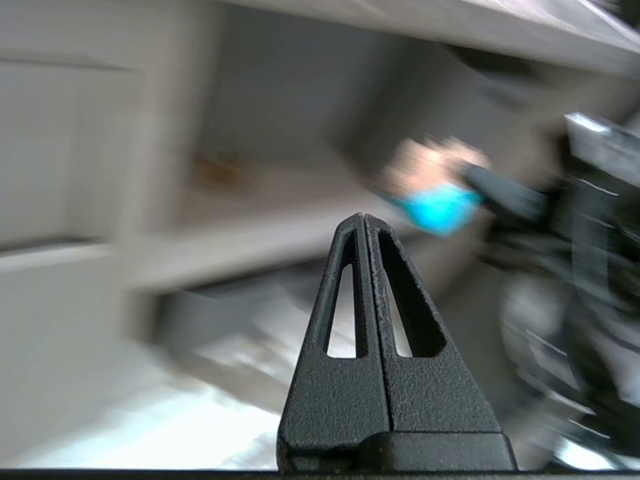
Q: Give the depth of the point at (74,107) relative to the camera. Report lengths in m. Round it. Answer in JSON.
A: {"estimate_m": 0.29}
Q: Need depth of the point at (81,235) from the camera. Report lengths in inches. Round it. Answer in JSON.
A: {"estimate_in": 16}
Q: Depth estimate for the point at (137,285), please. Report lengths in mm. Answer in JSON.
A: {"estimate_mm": 531}
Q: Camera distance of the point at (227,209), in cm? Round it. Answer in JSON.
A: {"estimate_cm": 67}
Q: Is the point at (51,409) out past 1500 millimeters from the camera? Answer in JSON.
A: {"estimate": false}
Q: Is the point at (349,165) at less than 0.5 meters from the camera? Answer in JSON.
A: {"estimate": false}
